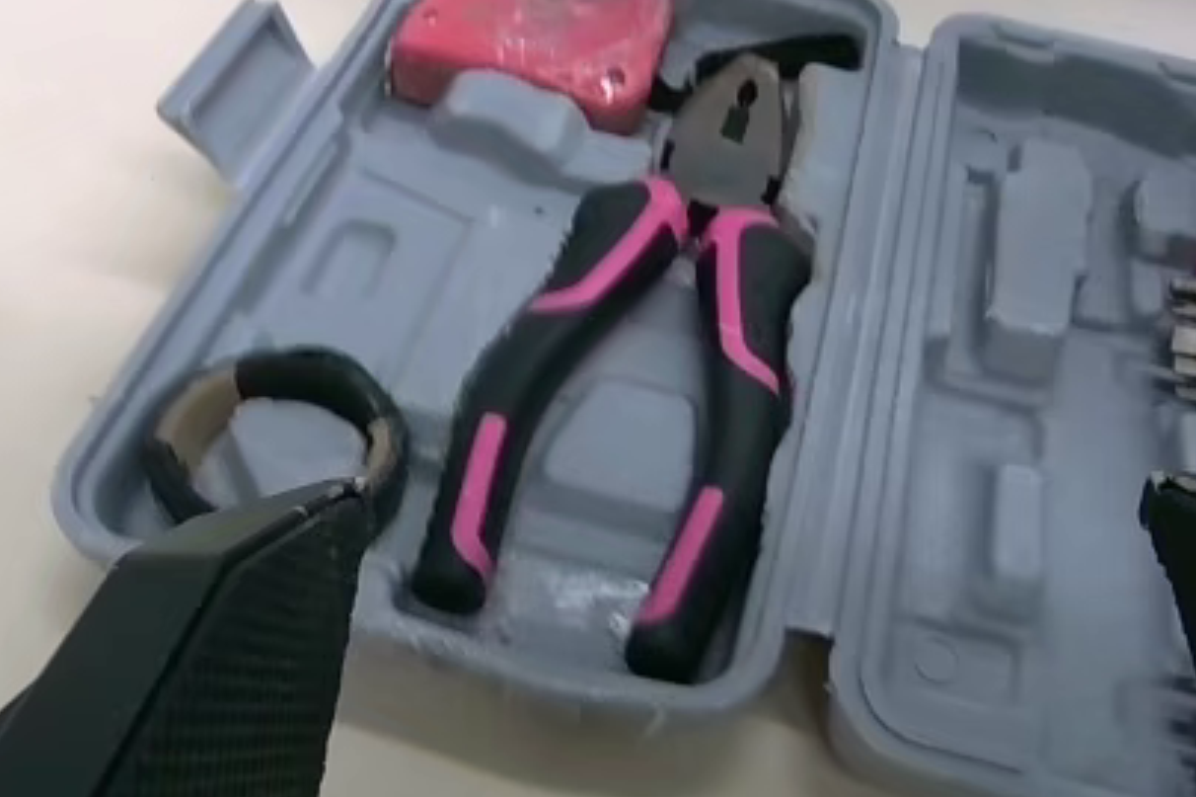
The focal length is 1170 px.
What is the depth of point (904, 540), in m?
0.208
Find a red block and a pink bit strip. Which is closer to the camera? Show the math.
Red block: at (552, 4), depth ≈ 27.0 cm
Pink bit strip: at (664, 211), depth ≈ 23.3 cm
Comparison: 23.3 < 27.0
Closer: pink bit strip
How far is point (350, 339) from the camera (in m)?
0.220
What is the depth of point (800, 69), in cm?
27.9
